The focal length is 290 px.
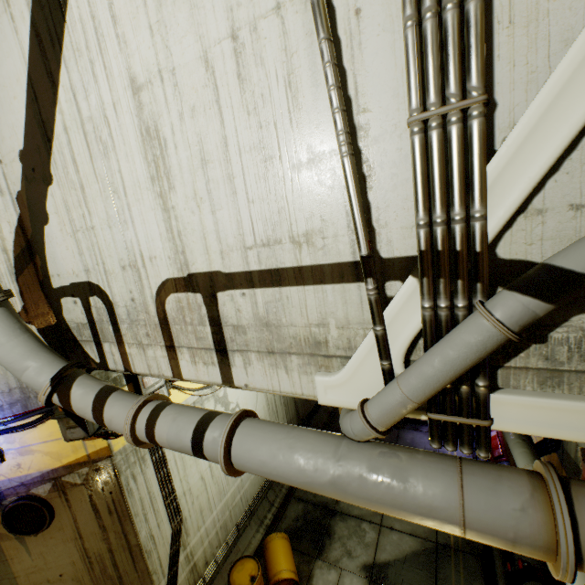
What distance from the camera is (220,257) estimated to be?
9.98 feet

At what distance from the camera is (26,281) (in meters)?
4.74

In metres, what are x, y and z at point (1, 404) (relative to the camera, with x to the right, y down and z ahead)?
(-5.00, 1.92, 5.03)

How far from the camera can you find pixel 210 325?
3.36 meters

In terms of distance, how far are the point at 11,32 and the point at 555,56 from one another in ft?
18.4

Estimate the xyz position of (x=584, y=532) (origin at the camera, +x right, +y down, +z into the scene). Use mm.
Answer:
(1687, 1386, 1689)

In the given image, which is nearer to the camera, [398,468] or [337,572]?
[398,468]

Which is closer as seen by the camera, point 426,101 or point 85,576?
point 426,101

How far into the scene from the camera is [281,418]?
432 inches

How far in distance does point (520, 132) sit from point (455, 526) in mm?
2552

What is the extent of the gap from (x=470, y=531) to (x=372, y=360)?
1253 millimetres

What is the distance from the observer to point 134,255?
3627 millimetres

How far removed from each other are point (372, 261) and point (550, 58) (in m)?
1.50

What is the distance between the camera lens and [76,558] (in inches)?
227

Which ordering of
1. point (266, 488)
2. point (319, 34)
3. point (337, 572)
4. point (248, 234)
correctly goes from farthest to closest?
point (266, 488)
point (337, 572)
point (248, 234)
point (319, 34)

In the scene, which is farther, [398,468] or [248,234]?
[248,234]

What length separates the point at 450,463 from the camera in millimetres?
2150

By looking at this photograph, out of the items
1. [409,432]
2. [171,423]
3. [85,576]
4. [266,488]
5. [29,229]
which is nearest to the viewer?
[171,423]

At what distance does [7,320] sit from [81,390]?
1.32 meters

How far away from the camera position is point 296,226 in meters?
2.58

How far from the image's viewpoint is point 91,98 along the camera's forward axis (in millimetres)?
3279

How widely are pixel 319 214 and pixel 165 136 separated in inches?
72.3

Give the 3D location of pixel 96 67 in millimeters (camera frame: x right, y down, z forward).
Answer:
(-2101, -2415, 3135)
